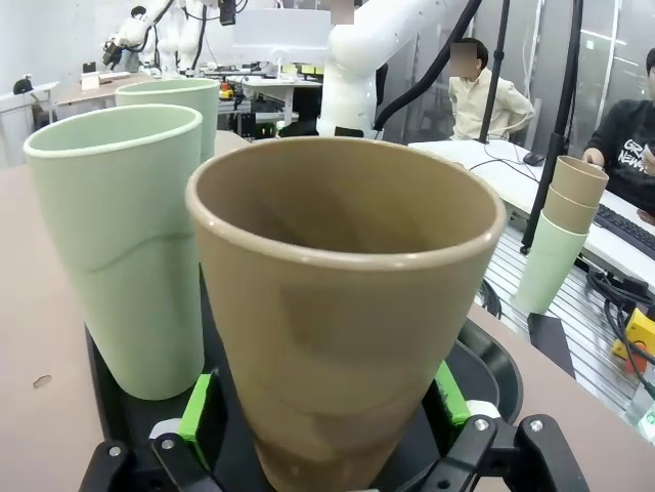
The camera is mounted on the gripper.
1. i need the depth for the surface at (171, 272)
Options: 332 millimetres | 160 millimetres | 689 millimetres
160 millimetres
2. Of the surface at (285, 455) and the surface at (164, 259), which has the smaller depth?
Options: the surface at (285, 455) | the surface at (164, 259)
the surface at (285, 455)
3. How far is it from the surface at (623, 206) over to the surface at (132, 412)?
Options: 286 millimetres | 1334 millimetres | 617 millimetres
1334 millimetres
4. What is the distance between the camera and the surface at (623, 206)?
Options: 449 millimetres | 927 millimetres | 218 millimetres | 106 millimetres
927 millimetres
